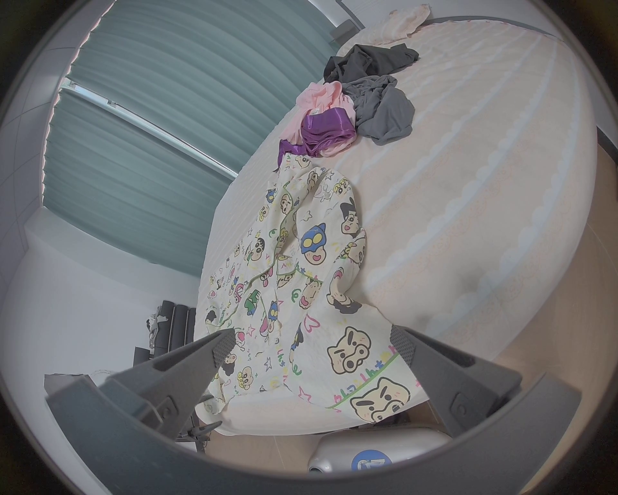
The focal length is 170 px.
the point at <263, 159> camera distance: 79.9 centimetres.
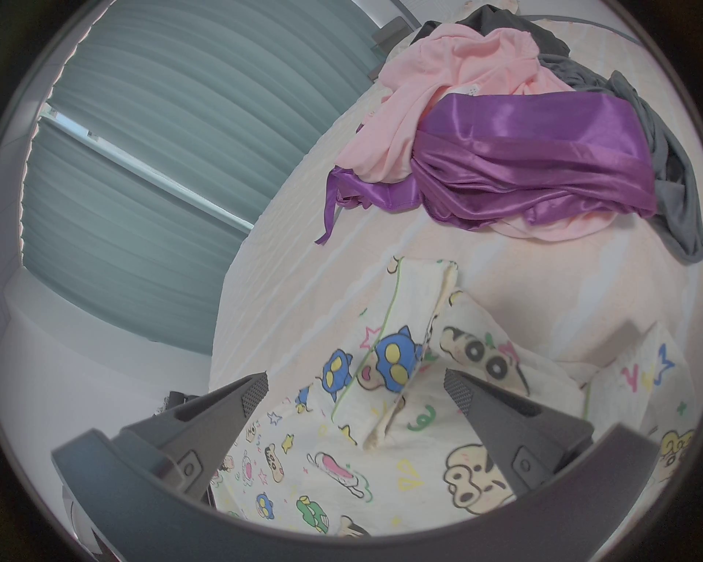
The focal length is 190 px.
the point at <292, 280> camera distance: 32.4 centimetres.
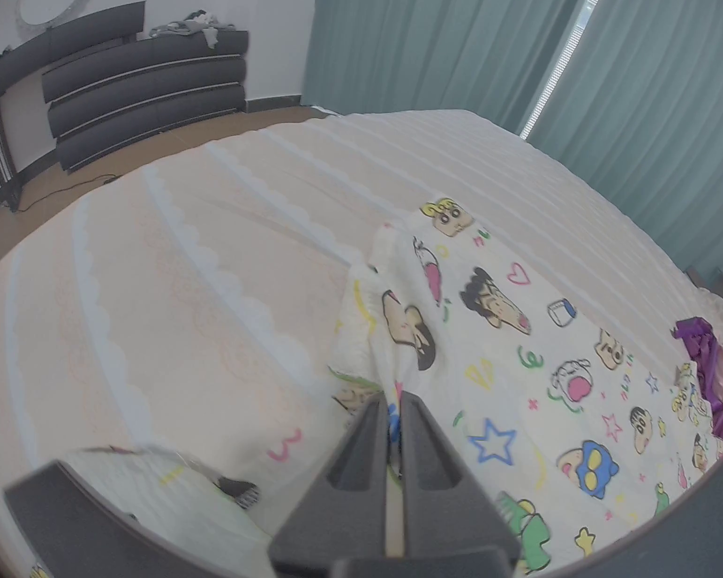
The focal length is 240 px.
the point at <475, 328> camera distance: 14.8 centimetres.
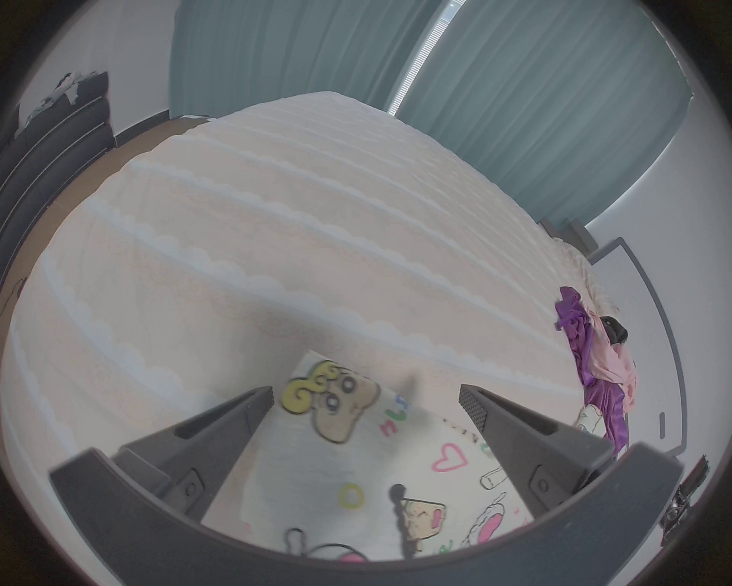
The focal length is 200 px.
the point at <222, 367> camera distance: 8.7 centimetres.
